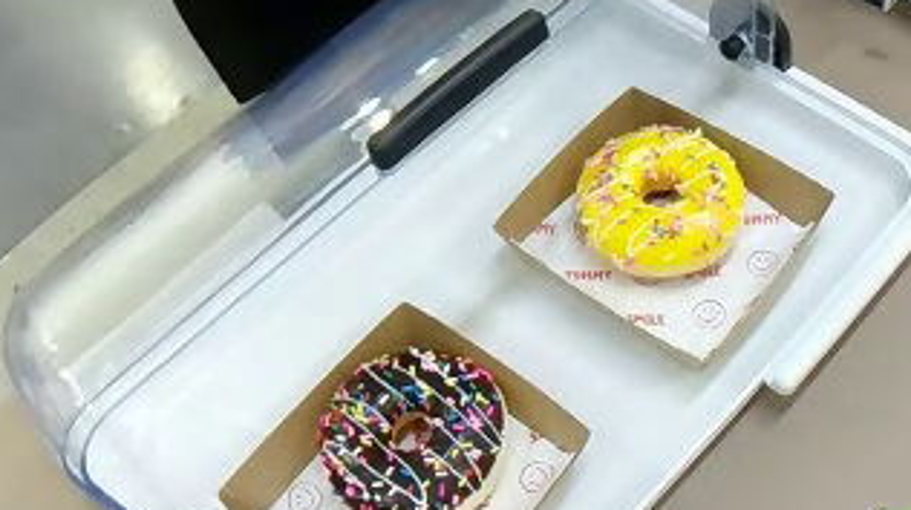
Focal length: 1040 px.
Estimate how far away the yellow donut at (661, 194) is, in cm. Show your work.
Physical size ≈ 9.1 cm
Opposite edges: (578, 203), (745, 203)
Size in pixels = 745 - 578 = 167 px
Depth = focal length · physical size / size in pixels = 1040 · 9.1 / 167 = 56.7 cm
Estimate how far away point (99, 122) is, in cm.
199.2
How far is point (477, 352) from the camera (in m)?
0.528
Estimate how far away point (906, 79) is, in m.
0.638
